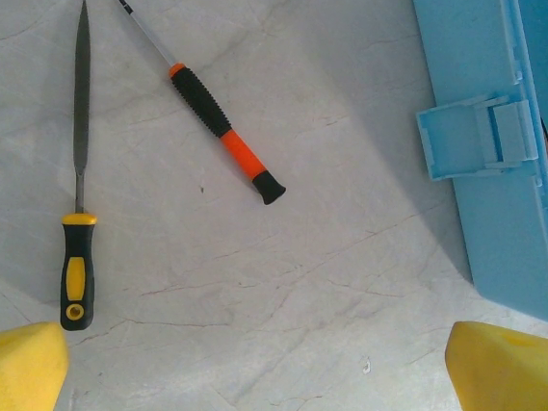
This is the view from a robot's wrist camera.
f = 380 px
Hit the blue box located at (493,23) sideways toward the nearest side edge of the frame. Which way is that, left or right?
right
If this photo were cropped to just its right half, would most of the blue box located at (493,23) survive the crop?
yes
